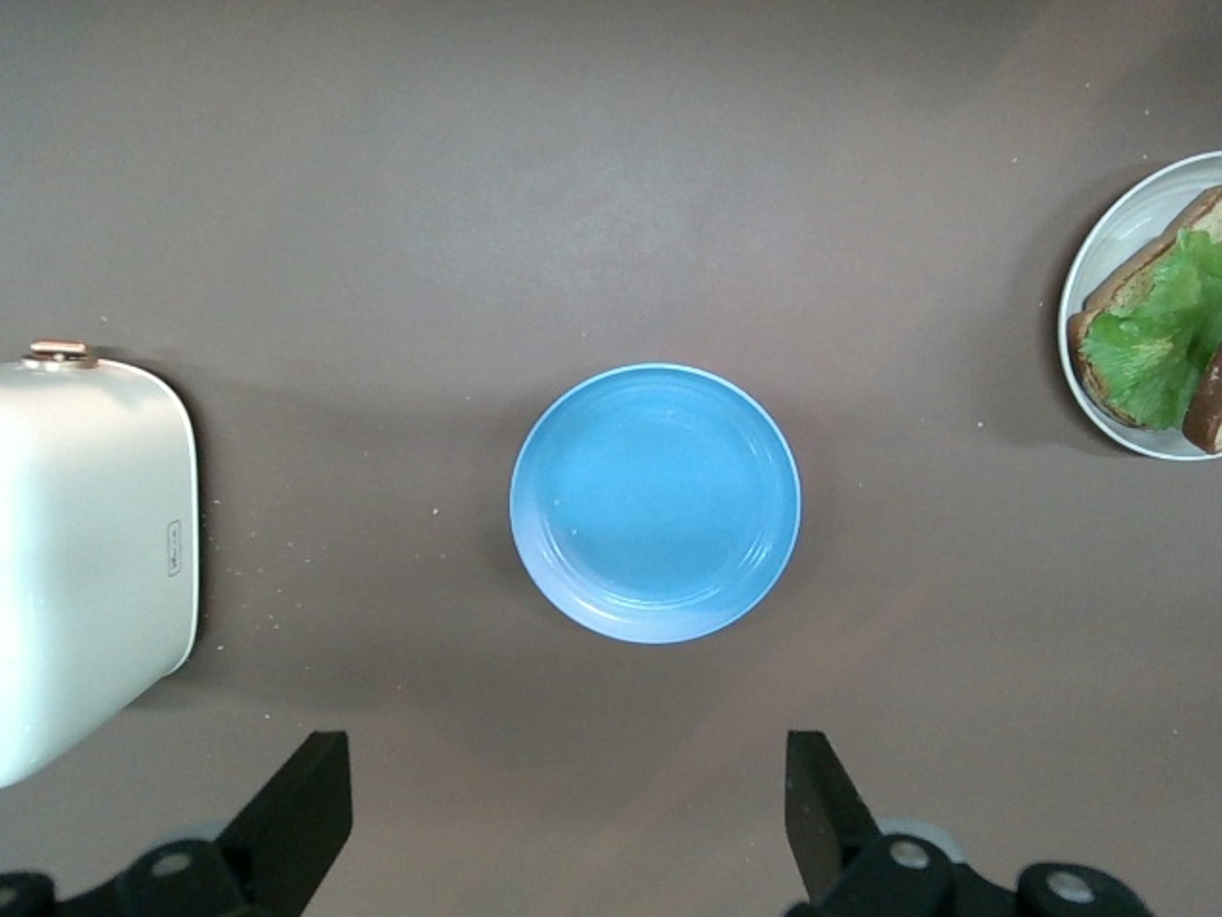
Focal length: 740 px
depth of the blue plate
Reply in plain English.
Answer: I'd estimate 52.2cm.
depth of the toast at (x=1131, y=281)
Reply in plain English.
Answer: I'd estimate 47.3cm.
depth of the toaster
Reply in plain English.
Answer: I'd estimate 41.3cm.
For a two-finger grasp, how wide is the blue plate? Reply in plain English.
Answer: Approximately 19.8cm.
